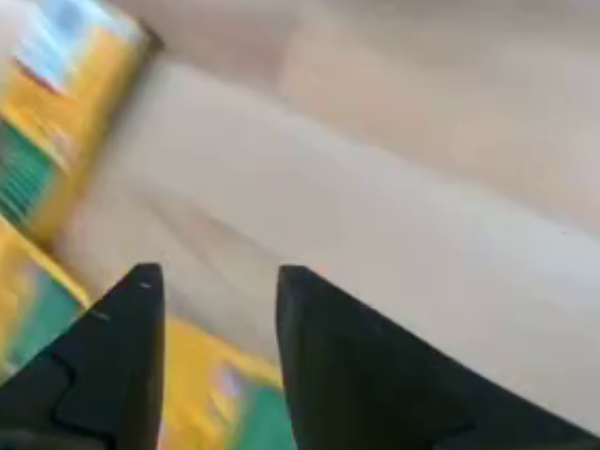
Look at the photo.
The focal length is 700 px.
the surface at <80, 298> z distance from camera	249 mm
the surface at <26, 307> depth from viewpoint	262 mm
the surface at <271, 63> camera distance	241 mm
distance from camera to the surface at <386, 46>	221 mm
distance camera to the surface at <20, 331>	262 mm
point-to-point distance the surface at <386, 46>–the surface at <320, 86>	24 mm
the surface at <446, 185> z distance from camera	205 mm
